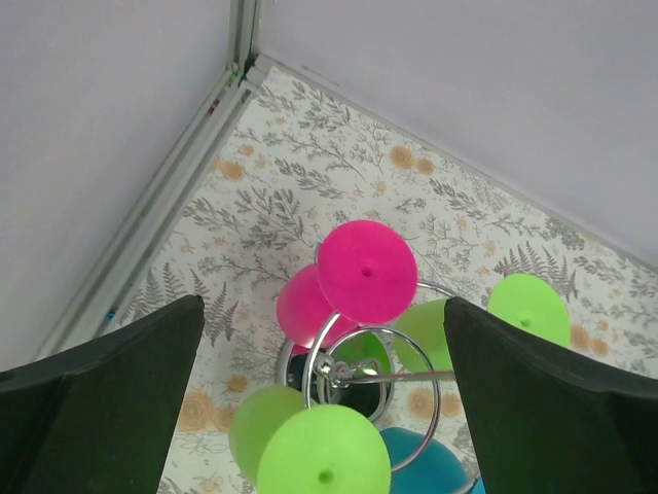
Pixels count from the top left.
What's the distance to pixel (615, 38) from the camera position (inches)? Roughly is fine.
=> 16 in
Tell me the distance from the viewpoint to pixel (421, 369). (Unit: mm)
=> 415 mm
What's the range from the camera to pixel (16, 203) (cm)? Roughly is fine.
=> 30 cm
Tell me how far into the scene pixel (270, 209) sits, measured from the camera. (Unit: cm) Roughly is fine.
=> 54 cm
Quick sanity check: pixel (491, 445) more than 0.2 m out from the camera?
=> No
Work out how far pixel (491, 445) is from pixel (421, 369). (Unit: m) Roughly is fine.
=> 0.32 m
